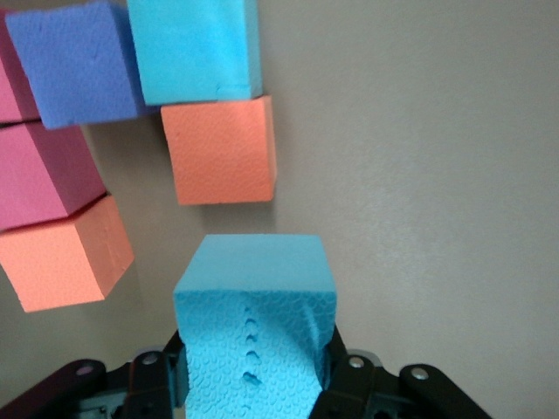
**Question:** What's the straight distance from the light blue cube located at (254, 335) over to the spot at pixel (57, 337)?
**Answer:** 30.6 cm

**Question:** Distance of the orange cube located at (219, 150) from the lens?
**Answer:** 19.5 cm

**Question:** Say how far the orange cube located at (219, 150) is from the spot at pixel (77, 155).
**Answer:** 12.2 cm

